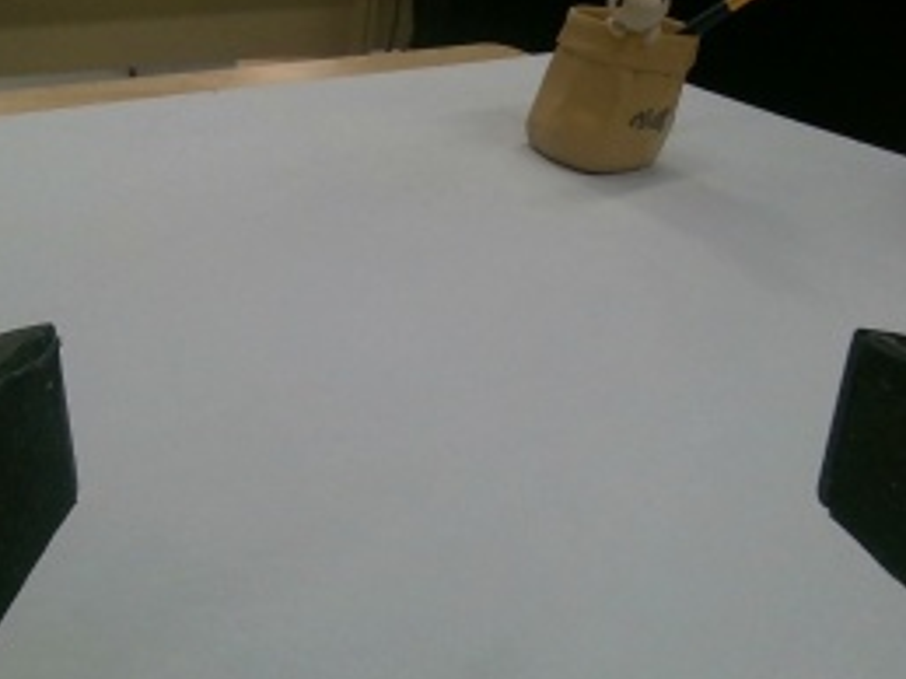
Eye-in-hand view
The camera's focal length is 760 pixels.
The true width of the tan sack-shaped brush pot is 7.7 centimetres.
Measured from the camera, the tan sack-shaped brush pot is 41.2 centimetres away.
